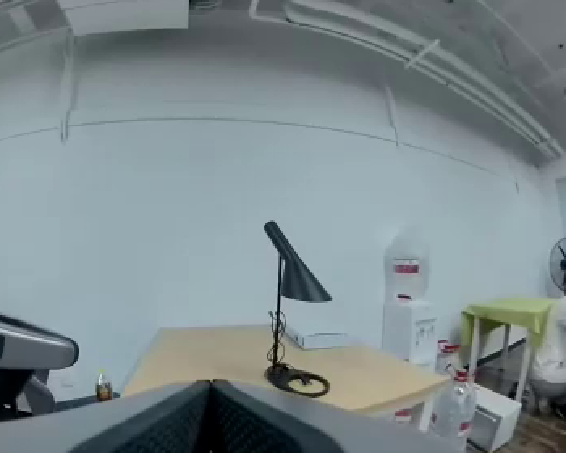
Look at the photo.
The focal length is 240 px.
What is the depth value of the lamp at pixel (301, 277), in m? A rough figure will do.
around 0.70m

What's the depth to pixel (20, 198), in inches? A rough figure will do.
around 42in

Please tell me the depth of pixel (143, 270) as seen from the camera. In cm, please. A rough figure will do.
around 131cm

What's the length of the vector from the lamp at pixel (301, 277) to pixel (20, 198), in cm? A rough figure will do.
around 189cm

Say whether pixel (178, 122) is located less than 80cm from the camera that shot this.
no

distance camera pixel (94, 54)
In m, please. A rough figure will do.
around 1.44m

